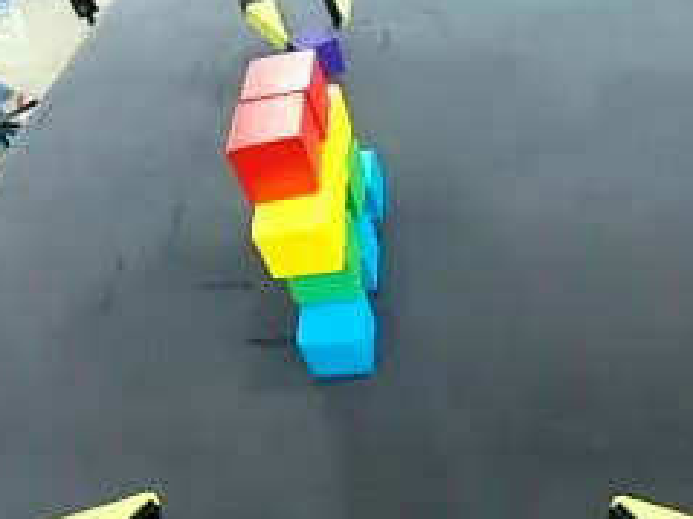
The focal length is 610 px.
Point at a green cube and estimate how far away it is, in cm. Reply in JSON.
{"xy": [337, 285], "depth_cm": 26.4}
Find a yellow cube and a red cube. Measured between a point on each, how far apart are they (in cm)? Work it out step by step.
Yellow cube: pixel (300, 233), depth ~ 23.2 cm
Red cube: pixel (274, 146), depth ~ 21.9 cm
Gap in the image plane ~ 3.2 cm
Depth gap = 23.2 - 21.9 = 1.3 cm
Distance = sqrt(gap in the image plane**2 + depth gap**2) = sqrt(3.2**2 + 1.3**2) = 3.5 cm
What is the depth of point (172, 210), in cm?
38.2
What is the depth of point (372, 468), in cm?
26.1
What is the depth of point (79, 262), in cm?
36.9
